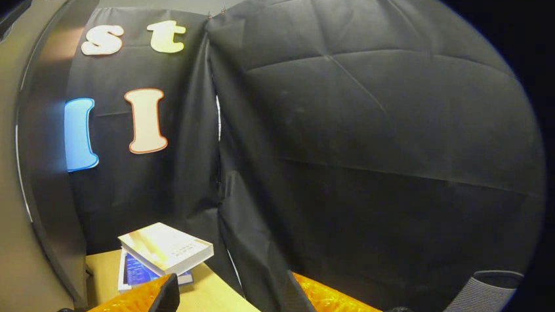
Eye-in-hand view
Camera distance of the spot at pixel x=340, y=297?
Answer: 9.0 cm or so.
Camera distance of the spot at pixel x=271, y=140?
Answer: 73.5 cm or so.
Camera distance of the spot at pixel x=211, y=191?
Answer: 88.7 cm or so.
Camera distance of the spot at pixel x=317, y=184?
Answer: 62.6 cm or so.
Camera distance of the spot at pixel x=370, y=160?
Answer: 51.9 cm or so.
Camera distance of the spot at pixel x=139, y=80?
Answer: 67.1 cm or so.
